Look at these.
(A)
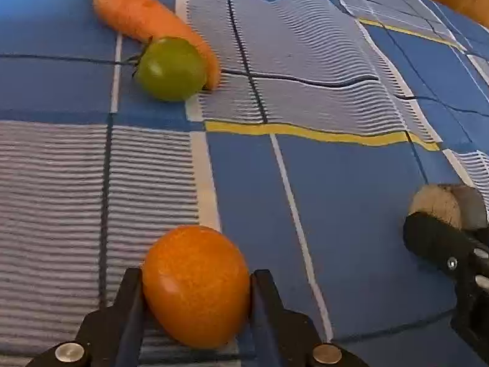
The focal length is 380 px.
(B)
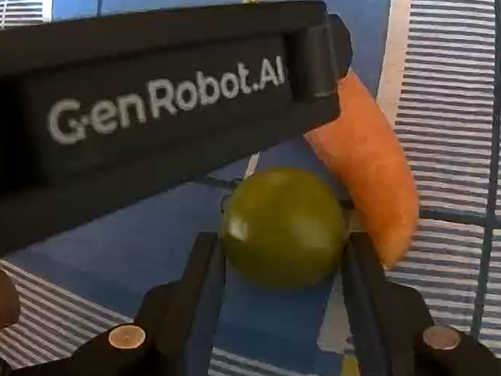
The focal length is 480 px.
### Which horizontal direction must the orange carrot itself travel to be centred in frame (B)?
left

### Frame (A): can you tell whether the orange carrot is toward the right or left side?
left

